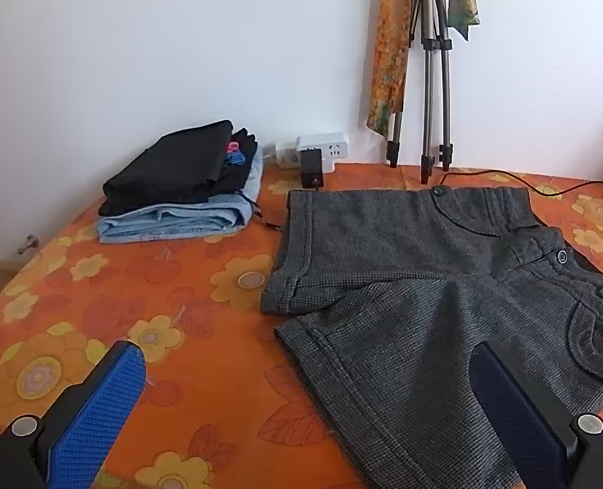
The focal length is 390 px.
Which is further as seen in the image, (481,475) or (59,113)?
(59,113)

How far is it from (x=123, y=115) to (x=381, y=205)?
0.59 meters

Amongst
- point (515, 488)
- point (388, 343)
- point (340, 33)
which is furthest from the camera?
point (340, 33)

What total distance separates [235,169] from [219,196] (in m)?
0.05

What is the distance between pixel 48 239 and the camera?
0.98 metres

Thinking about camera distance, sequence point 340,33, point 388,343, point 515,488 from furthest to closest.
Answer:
point 340,33 → point 388,343 → point 515,488

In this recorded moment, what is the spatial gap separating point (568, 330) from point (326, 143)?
494 millimetres

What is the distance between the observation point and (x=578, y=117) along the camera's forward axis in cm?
61.1

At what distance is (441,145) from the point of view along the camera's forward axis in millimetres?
682

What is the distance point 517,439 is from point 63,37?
96.5 cm

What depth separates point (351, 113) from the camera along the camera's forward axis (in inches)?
27.23

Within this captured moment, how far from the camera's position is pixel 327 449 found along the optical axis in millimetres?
262

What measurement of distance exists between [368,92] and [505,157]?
0.31 m

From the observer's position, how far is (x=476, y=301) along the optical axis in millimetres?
356

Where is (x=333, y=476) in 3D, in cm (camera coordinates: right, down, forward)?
(2.2, 16.9, 24.1)

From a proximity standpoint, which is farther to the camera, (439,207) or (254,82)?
(254,82)

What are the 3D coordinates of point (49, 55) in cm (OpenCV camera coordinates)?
(-59.2, -43.3, 67.2)

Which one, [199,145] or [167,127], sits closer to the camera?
[199,145]

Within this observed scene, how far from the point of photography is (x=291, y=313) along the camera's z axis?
14.87 inches

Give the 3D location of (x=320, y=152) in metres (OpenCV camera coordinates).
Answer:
(0.033, -0.161, 0.660)

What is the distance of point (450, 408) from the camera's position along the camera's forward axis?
0.864ft

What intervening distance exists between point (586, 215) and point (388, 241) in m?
0.41

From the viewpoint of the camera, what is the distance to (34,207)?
0.92 m
